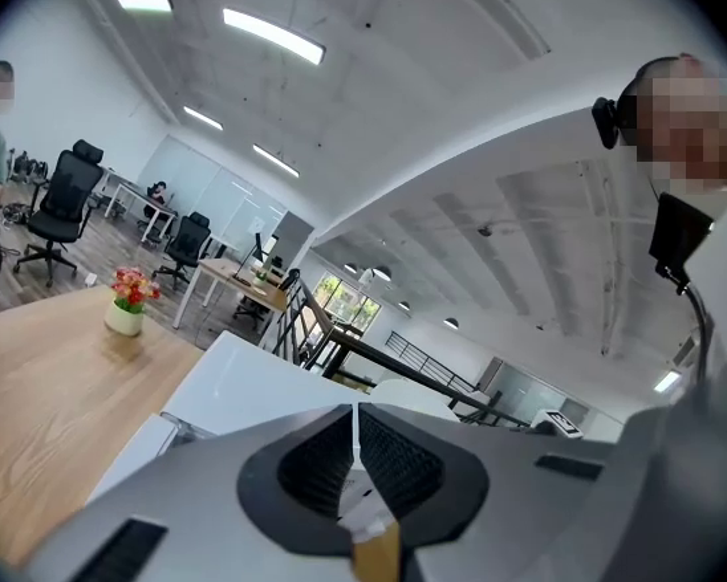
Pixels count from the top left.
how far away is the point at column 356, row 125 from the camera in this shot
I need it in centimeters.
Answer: 263 centimeters
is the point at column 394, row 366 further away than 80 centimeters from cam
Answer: yes
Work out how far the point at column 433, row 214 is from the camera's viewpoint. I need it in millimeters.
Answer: 3594 millimeters
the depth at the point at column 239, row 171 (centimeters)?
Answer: 394 centimeters
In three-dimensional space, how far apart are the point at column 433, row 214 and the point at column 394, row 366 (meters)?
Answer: 3.19 meters
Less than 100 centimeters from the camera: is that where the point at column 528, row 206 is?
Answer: no
